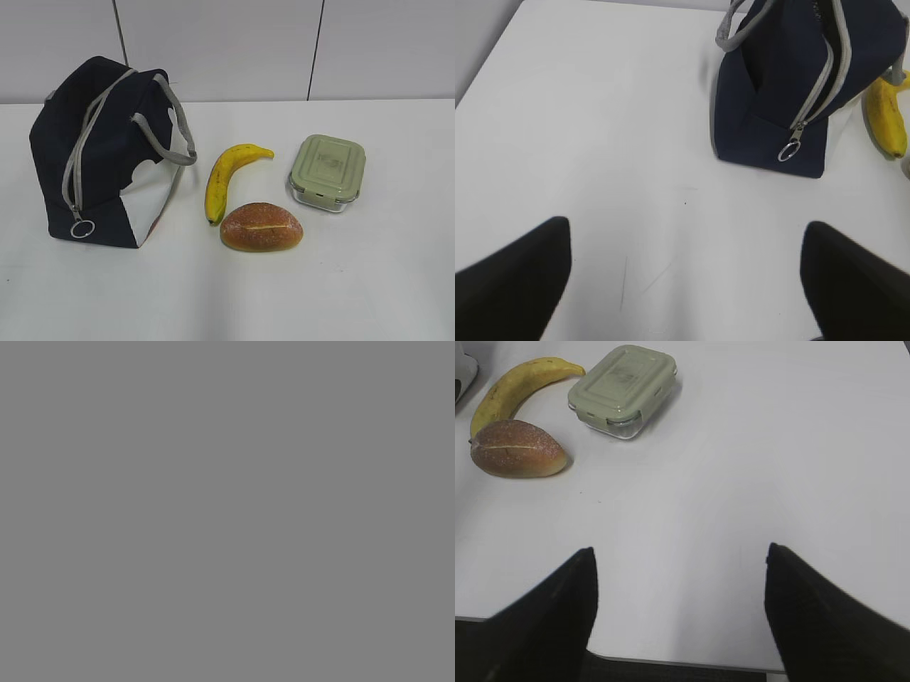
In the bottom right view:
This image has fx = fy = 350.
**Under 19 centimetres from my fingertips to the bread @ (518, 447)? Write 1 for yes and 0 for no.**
0

